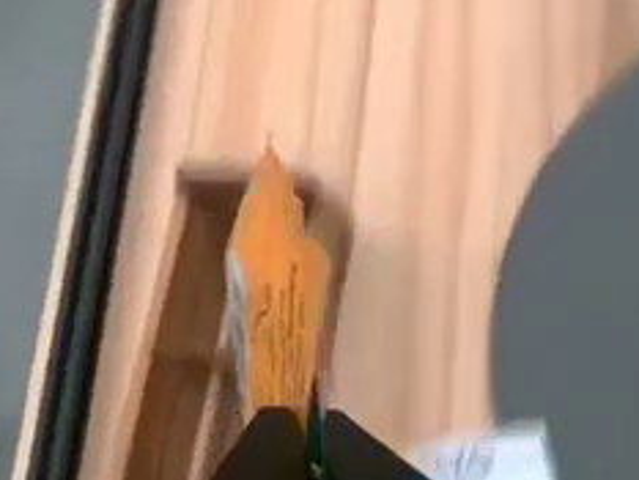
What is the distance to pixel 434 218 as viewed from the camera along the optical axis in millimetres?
446

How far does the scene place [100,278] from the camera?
1.542 ft

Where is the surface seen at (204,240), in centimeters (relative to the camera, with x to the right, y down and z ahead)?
(-5.8, 0.0, 43.9)

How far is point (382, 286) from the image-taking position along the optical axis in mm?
441

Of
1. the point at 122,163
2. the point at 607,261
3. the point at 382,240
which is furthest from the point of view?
the point at 122,163

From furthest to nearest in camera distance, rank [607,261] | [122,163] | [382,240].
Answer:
1. [122,163]
2. [382,240]
3. [607,261]

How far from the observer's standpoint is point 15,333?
144.2 centimetres

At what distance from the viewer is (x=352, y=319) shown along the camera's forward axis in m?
0.439

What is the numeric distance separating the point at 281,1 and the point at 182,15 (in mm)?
61

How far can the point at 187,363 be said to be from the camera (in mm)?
427

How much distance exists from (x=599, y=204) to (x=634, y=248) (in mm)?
26

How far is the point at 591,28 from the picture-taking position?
0.459 metres

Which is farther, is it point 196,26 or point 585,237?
point 196,26

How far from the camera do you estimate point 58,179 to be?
1527 mm

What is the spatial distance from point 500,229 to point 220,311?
0.143m

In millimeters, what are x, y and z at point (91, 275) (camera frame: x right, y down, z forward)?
(-122, 19, 464)

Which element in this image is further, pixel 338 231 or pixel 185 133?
pixel 185 133

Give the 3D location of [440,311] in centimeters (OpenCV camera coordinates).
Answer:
(5.6, 3.4, 42.9)

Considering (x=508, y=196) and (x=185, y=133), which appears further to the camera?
(x=185, y=133)

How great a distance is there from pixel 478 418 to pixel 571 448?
4.1cm

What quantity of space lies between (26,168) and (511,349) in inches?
51.51

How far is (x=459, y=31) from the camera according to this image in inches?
18.77

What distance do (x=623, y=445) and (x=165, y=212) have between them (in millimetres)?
256
